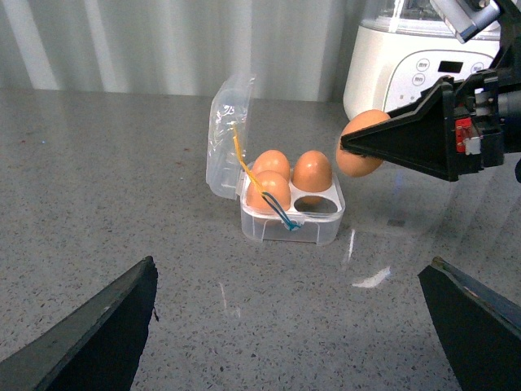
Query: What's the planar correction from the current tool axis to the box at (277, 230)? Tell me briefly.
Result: The gripper should go 0.3 inches right and 4.1 inches down.
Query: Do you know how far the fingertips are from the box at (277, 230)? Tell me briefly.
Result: Something like 7.8 inches.
